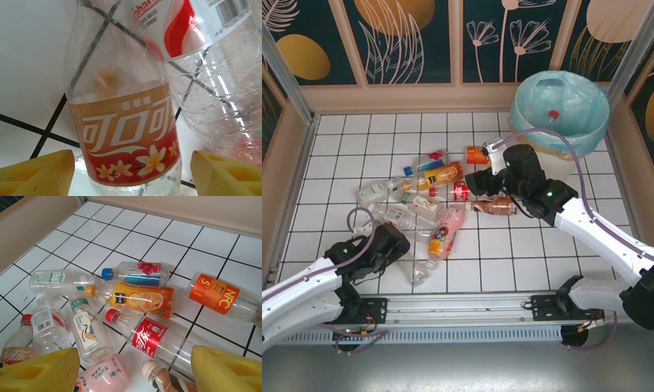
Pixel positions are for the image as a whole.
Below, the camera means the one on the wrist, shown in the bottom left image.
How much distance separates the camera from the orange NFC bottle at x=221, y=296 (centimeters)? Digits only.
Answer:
29.6
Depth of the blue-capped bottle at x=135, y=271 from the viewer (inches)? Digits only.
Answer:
14.6
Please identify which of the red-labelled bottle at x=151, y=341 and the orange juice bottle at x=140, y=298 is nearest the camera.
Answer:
red-labelled bottle
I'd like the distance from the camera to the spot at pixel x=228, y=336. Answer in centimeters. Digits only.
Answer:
31.1
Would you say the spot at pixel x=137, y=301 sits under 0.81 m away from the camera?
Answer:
yes
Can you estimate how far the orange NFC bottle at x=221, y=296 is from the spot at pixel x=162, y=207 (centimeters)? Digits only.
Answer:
40.4
